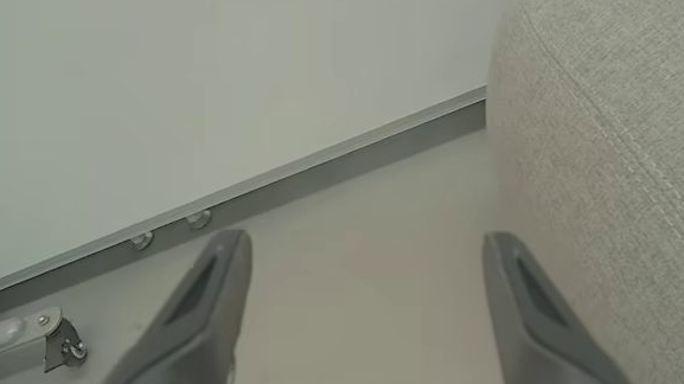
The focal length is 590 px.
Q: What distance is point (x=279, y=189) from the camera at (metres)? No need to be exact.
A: 0.88 m.
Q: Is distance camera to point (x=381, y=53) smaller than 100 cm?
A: Yes.
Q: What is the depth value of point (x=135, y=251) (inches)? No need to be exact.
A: 36 in.
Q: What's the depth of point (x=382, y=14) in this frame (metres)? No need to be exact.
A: 0.66 m.
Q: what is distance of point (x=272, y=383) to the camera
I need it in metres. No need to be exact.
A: 0.64 m.
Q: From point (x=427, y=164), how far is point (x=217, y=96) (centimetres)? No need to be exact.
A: 29 cm.
